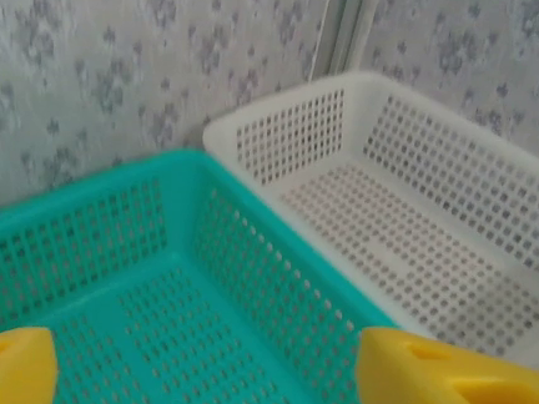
> Is the teal basket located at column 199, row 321 within a radius of 10 cm around the gripper fingertips? Return JSON.
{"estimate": false}
